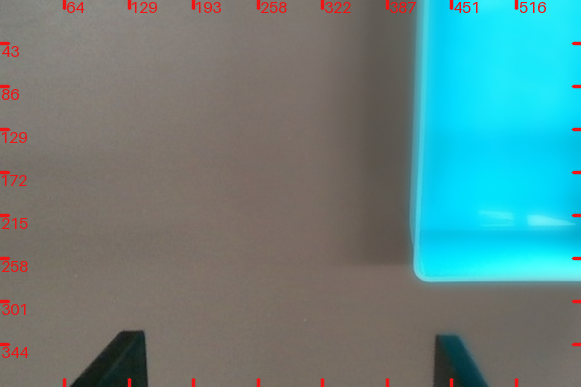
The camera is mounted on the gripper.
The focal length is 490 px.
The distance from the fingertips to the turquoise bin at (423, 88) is eleven inches.
